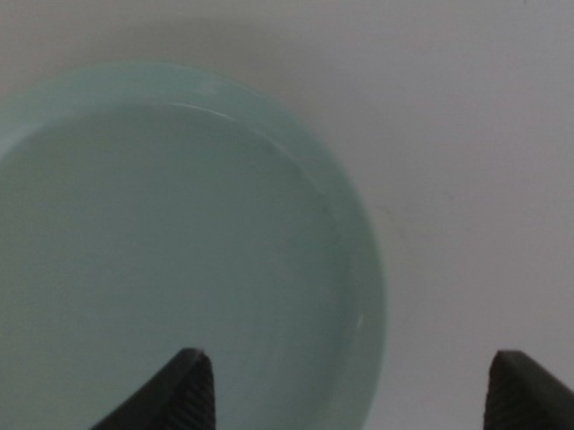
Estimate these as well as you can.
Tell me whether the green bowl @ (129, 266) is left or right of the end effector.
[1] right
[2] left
2
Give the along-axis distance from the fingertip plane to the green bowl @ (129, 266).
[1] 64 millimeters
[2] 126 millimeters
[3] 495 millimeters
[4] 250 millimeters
2
